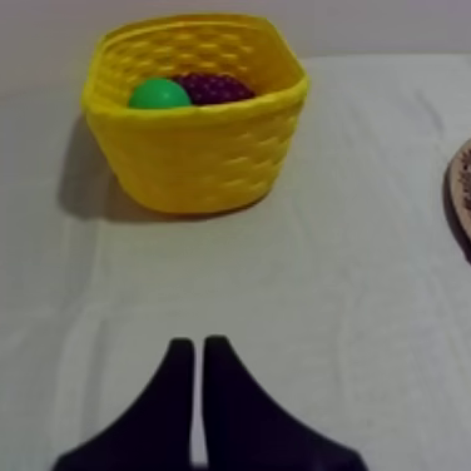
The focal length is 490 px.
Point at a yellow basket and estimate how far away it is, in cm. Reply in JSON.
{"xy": [198, 163], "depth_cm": 37.9}
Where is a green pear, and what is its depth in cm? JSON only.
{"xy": [160, 93], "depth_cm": 45.7}
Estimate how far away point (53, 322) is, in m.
0.363
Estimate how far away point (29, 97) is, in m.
0.669
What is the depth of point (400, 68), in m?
0.607
